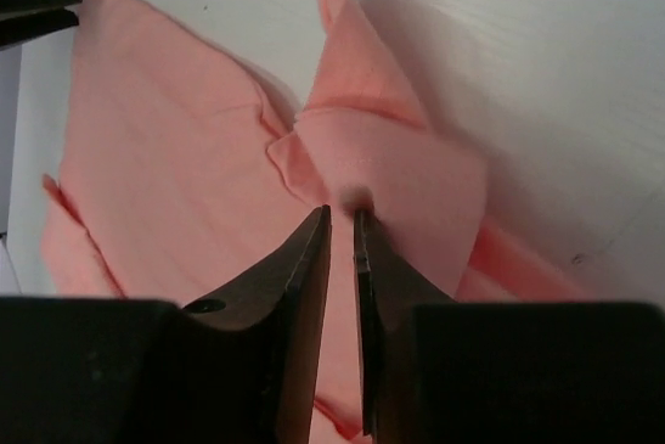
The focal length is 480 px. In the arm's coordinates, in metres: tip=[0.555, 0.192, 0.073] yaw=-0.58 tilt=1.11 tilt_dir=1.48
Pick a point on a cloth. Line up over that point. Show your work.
Cloth: at (185, 175)
Going straight down, the gripper lands at: (396, 213)
Gap right in the picture ≈ -0.204 m
Gap up in the picture ≈ 0.012 m
Picture right, in the arm's axes = (cos(yaw), sin(yaw)) = (cos(-0.58), sin(-0.58)) = (0.836, -0.548)
Picture up, in the arm's axes = (-sin(yaw), cos(yaw)) = (0.548, 0.836)
Move = gap right × picture right + gap up × picture up = -0.204 × (0.836, -0.548) + 0.012 × (0.548, 0.836) = (-0.164, 0.122) m
Goal = tip + move = (0.555, 0.192) + (-0.164, 0.122) = (0.391, 0.314) m
Distance to move = √((-0.164)² + 0.122²) = 0.204 m
Lined up before the move (within 0.02 m)? 0.204 ≥ 0.02, so no
